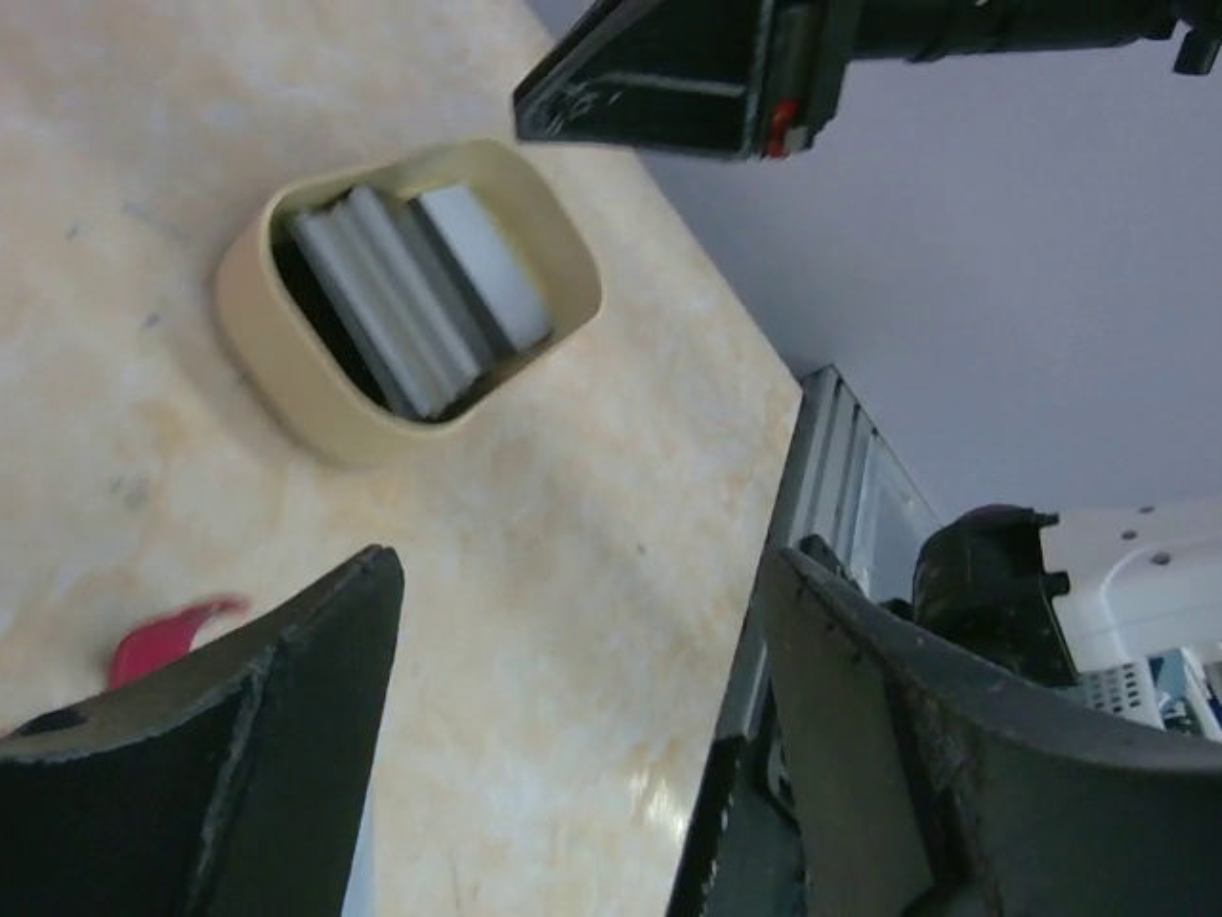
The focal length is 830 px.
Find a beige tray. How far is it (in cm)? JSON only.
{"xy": [335, 421], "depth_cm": 28.1}
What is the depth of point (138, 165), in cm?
29.0
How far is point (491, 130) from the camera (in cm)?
46.7
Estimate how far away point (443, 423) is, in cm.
30.5
